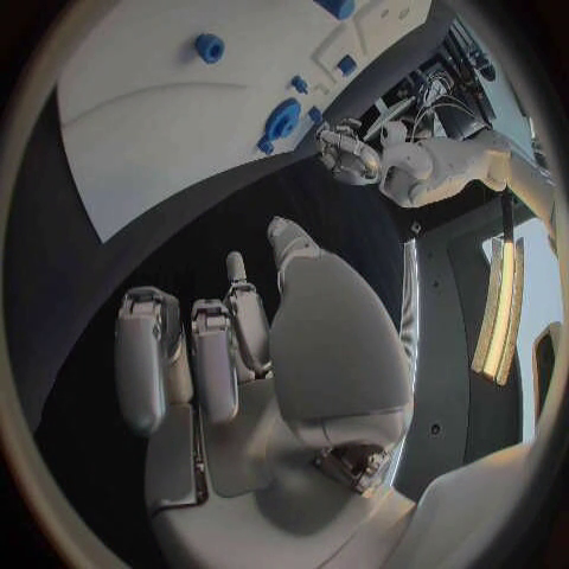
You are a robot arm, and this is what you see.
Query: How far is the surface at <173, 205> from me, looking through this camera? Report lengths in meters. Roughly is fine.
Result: 0.18 meters
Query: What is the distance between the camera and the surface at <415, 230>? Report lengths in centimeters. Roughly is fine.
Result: 194 centimeters
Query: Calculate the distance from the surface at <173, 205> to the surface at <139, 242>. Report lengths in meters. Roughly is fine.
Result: 0.06 meters
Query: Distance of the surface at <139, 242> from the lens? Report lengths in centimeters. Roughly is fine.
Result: 16 centimeters
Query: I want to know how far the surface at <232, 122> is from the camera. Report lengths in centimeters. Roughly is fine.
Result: 13 centimeters
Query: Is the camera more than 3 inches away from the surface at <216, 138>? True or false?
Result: true
